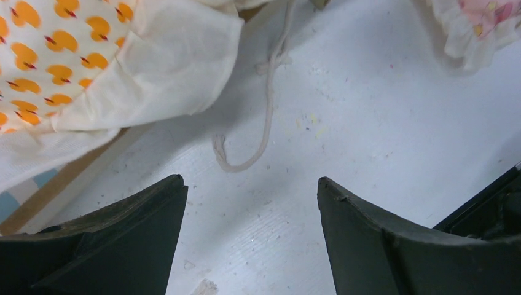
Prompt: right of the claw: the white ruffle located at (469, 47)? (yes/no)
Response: Yes.

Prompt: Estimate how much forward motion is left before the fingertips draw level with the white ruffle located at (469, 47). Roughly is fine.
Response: Around 23 cm.

